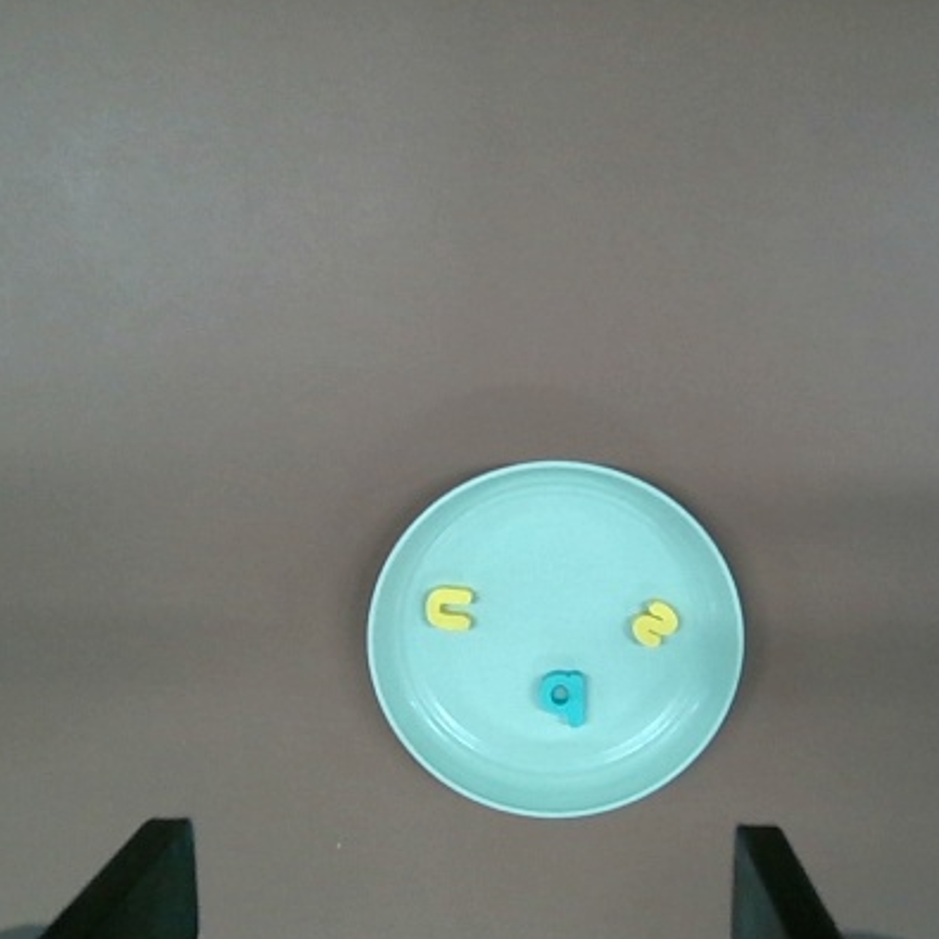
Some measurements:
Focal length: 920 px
can u tell if the blue plate at (557, 624) is left or right of gripper

Right

tcp to the blue plate at (557, 624) along the approach axis, how far
I need it in cm.

33.9 cm

